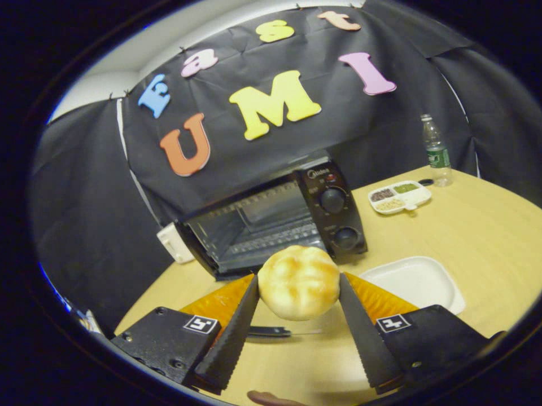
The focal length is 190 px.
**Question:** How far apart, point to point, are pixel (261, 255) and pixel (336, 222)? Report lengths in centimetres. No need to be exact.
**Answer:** 18 centimetres

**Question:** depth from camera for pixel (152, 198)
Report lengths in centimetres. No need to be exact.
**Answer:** 97 centimetres

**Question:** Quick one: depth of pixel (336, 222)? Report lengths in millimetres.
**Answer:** 281 millimetres

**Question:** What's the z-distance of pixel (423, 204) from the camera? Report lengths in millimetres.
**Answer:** 321 millimetres

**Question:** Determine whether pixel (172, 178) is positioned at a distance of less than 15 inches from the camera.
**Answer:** No

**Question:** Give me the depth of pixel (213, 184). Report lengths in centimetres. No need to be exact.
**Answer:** 85 centimetres

